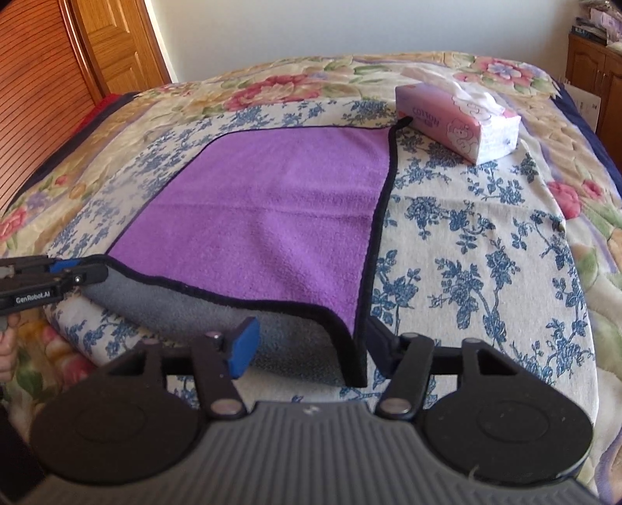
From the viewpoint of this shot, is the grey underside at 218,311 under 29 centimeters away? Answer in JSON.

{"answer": true}

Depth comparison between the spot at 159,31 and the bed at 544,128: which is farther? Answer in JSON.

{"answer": "spot at 159,31"}

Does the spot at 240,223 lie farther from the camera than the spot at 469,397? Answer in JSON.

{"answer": true}

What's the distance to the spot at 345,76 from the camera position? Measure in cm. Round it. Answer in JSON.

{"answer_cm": 63}

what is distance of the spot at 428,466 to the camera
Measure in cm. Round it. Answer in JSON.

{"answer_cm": 4}

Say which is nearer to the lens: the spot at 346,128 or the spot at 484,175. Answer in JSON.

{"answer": "spot at 484,175"}

